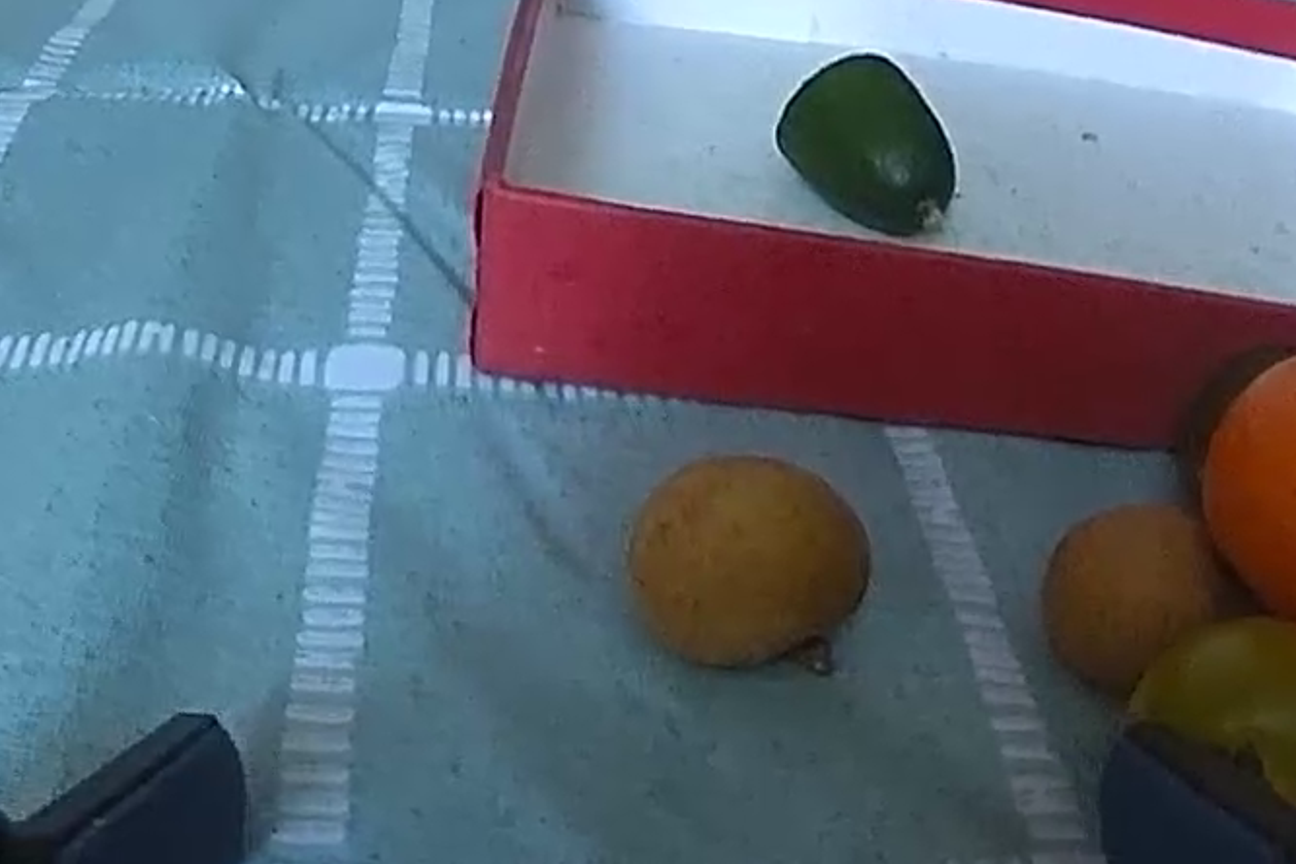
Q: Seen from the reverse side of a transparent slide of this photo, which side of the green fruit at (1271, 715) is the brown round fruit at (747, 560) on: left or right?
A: right
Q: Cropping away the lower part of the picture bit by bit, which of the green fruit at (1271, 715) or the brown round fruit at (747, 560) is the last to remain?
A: the brown round fruit
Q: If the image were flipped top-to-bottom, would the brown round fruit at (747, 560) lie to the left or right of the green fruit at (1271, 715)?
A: left
